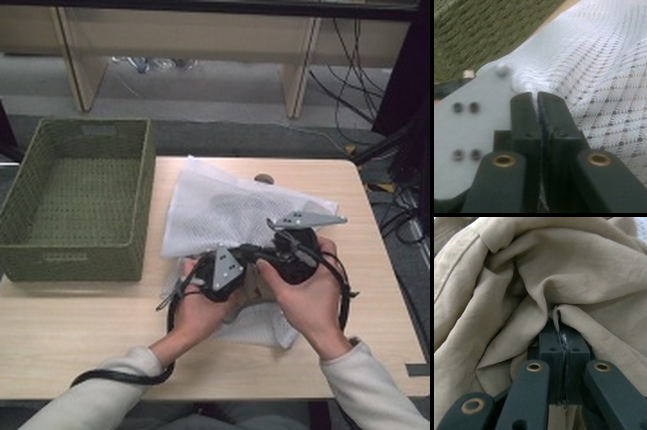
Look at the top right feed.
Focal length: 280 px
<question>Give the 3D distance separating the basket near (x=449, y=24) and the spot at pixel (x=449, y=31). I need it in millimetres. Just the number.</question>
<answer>7</answer>
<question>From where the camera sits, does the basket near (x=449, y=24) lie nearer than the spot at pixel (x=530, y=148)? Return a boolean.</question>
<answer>False</answer>
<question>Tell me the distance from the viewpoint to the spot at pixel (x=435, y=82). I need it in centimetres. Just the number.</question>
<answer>34.3</answer>
